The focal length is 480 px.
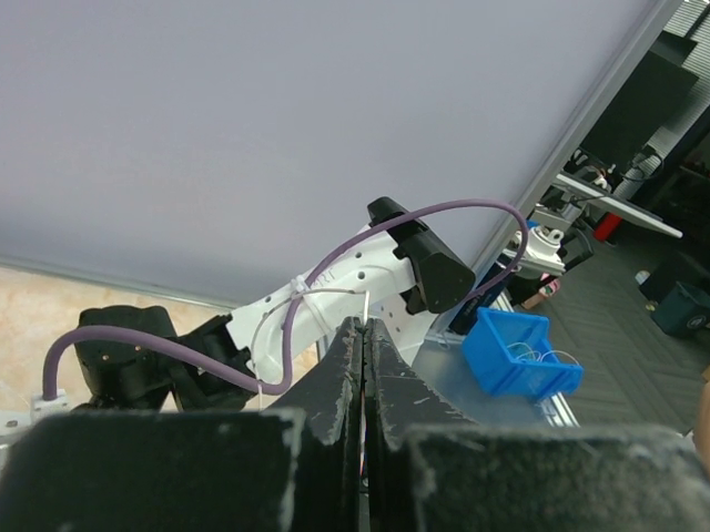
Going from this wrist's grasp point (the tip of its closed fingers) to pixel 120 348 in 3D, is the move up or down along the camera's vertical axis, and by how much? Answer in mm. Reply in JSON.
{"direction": "down", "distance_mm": 42}

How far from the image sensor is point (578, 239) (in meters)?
2.005

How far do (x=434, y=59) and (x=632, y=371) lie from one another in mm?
2952

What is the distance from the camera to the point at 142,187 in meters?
0.798

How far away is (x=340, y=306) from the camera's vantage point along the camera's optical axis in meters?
0.450

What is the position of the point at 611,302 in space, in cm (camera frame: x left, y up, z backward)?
(-201.1, -28.3, -369.5)

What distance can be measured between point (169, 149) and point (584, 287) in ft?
11.943

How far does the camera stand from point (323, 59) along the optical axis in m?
0.715

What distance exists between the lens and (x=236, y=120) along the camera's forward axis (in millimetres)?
753

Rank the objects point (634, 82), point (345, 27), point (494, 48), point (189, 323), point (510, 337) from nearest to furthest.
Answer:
point (345, 27)
point (494, 48)
point (189, 323)
point (634, 82)
point (510, 337)

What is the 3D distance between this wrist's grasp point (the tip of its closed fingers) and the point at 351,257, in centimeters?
31.3

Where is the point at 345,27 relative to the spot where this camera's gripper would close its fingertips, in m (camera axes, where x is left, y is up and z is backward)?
(0.016, 0.365, -0.542)

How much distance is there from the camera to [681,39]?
3.733 m

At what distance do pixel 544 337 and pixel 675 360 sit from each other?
294.5cm

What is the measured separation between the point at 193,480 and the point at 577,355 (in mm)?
3178

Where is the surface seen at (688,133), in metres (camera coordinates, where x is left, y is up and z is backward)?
(-2.813, 1.118, -3.948)

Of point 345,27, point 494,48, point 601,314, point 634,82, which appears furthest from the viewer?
point 601,314

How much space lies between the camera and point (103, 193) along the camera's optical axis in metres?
0.793

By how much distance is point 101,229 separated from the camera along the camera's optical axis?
834 mm

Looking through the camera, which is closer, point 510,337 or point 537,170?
point 537,170

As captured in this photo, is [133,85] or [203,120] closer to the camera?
[133,85]

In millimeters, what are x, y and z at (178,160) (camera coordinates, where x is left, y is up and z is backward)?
(286, 171, -778)

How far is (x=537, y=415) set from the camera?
1002 mm

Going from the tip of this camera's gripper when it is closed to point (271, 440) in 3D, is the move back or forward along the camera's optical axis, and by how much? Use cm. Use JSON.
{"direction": "back", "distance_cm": 11.5}

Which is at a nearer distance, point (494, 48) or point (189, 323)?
point (494, 48)

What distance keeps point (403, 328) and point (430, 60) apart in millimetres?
437

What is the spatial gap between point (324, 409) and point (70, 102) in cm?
78.8
